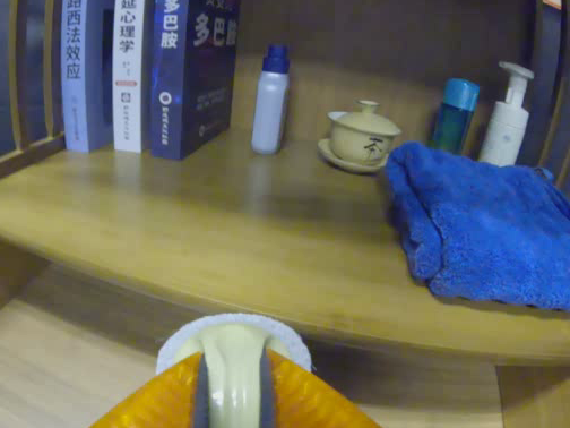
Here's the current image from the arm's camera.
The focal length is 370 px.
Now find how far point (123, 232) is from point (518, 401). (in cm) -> about 37.2 centimeters
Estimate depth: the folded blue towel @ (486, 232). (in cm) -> about 21.4 centimeters
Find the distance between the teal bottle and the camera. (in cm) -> about 36.9 centimeters
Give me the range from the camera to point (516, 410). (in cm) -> about 23.4 centimeters
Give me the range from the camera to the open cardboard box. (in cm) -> This image doesn't seem to have an open cardboard box in it.
